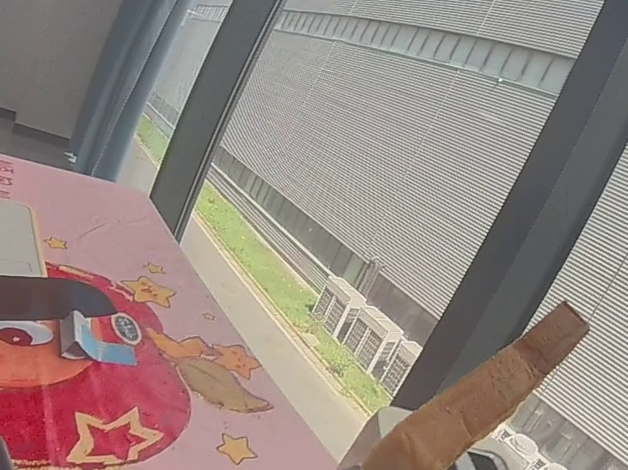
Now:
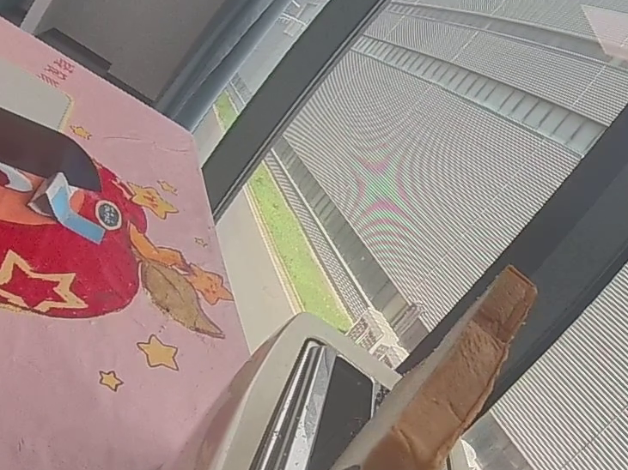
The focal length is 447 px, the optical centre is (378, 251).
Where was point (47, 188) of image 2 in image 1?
[71, 331]
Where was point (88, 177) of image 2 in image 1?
[97, 302]
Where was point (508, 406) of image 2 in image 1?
hidden
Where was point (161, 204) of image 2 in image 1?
[160, 291]
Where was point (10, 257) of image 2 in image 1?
[80, 419]
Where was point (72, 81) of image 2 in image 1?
[18, 183]
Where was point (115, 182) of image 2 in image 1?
[113, 287]
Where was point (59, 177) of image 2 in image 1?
[76, 316]
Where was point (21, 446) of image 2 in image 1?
out of view
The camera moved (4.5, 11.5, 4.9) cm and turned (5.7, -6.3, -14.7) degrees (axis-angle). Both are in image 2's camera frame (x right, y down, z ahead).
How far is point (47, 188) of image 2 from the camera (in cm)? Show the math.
In image 1: (71, 331)
Lens distortion: too large to triangulate
Estimated depth ≈ 38.9 cm
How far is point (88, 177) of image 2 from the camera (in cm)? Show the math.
In image 1: (97, 302)
Lens distortion: too large to triangulate
Estimated depth ≈ 43.8 cm
